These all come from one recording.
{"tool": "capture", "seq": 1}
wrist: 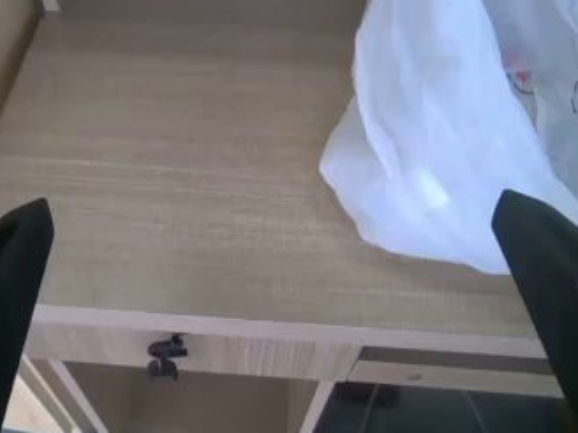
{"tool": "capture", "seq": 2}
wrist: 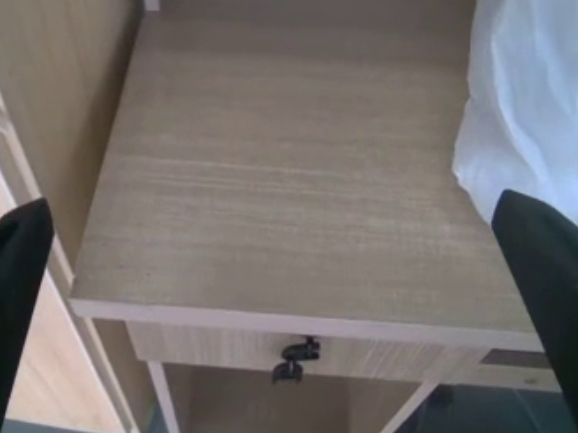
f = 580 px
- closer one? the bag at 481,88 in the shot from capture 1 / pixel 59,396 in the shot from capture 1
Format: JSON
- {"answer": "bag at 481,88 in the shot from capture 1"}
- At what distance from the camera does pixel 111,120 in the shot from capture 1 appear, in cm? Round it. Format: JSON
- {"answer_cm": 47}
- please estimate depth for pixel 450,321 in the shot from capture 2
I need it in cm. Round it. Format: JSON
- {"answer_cm": 40}
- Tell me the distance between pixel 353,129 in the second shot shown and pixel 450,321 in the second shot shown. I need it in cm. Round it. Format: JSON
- {"answer_cm": 18}
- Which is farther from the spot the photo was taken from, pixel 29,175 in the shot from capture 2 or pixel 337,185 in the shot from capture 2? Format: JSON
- {"answer": "pixel 337,185 in the shot from capture 2"}
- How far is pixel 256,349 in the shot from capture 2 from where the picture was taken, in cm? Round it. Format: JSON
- {"answer_cm": 44}
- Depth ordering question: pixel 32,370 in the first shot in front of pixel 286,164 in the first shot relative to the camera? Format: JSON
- {"answer": false}
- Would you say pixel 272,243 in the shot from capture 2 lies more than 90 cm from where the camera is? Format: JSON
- {"answer": false}
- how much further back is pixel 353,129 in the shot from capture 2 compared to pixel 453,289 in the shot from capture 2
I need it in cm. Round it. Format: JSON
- {"answer_cm": 8}
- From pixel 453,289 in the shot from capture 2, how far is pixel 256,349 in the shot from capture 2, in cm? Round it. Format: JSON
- {"answer_cm": 15}
